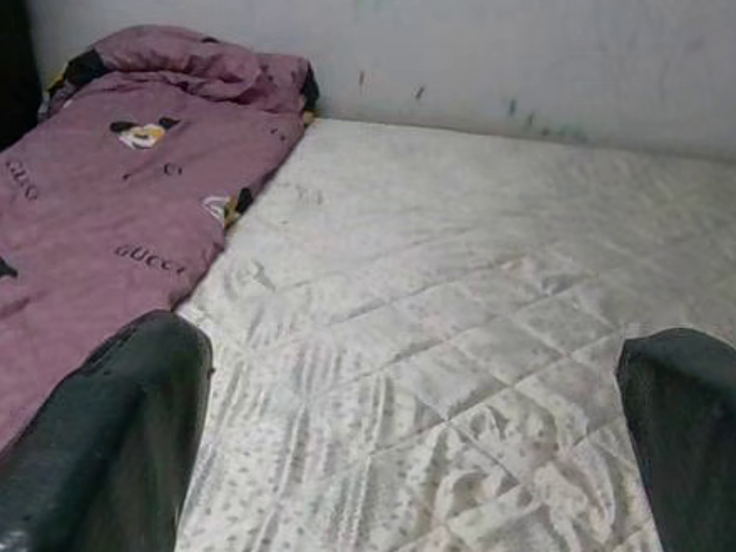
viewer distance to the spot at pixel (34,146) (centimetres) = 109.6
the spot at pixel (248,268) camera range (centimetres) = 88.1
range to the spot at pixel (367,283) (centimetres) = 86.9
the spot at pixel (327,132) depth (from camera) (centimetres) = 132.7
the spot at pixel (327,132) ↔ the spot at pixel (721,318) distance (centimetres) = 77.4
